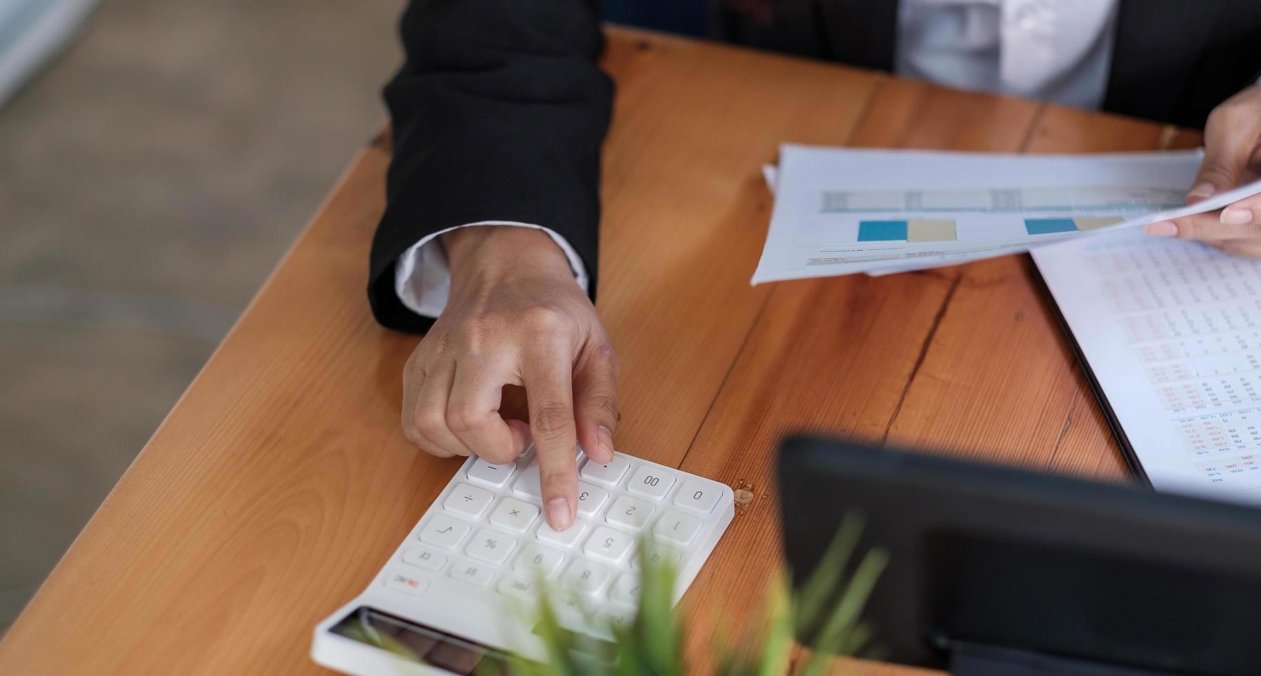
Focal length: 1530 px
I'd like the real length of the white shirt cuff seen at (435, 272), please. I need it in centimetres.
10.0
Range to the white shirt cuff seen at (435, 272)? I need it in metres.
0.838
